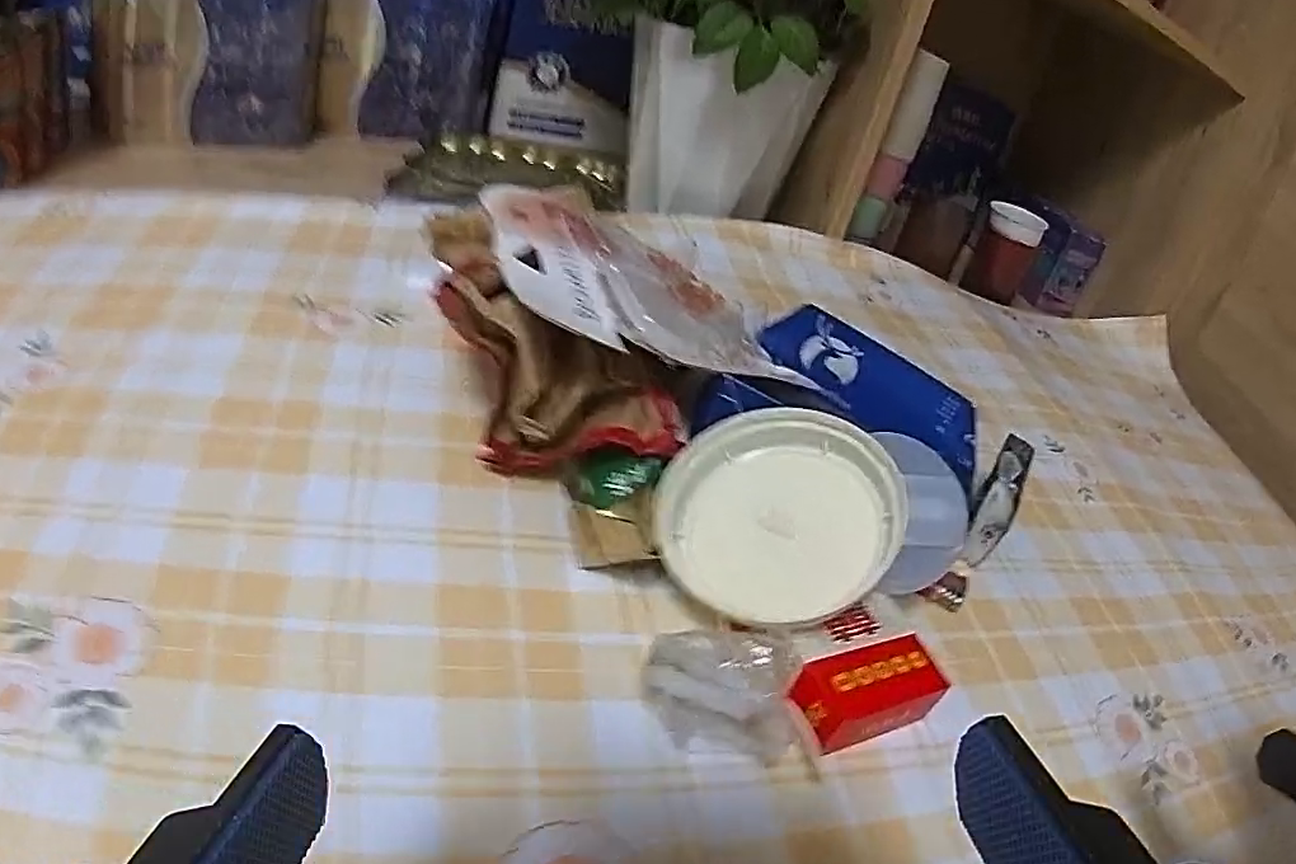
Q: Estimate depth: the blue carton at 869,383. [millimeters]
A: 416 mm or so.
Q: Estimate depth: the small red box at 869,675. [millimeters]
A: 264 mm or so.
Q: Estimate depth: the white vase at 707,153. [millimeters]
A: 598 mm or so.
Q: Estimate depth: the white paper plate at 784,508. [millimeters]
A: 290 mm or so.
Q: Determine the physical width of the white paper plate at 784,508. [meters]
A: Close to 0.093 m.
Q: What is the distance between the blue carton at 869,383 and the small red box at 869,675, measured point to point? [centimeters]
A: 20.3 cm or so.
